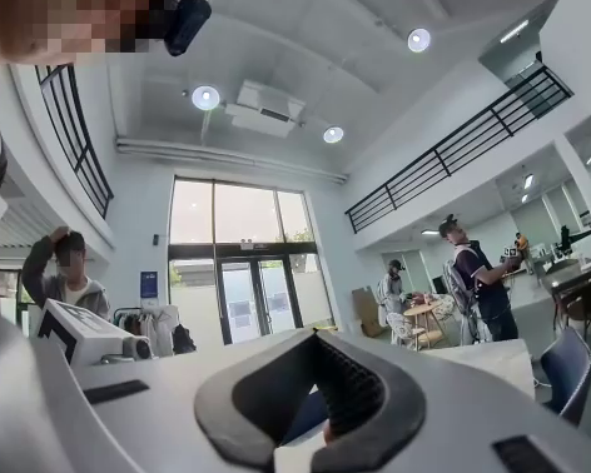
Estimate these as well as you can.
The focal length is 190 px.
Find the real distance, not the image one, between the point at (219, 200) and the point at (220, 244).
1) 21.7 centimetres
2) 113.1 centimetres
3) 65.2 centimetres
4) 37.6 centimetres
2
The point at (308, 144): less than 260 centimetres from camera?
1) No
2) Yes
1
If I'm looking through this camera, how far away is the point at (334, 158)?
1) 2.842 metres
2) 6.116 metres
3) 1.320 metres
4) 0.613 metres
2
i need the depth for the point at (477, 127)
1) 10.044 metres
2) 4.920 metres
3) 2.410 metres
3
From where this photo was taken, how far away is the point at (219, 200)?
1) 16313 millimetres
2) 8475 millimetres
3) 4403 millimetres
3
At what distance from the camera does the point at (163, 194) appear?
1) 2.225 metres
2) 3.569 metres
2
